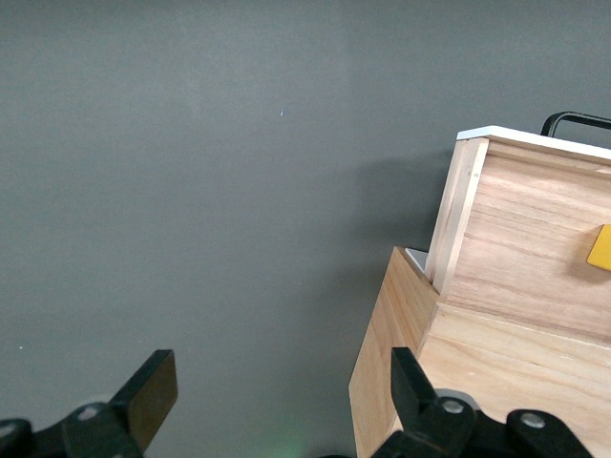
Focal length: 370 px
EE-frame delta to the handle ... 11.1 in right / 6.4 in up / 8.9 in forward
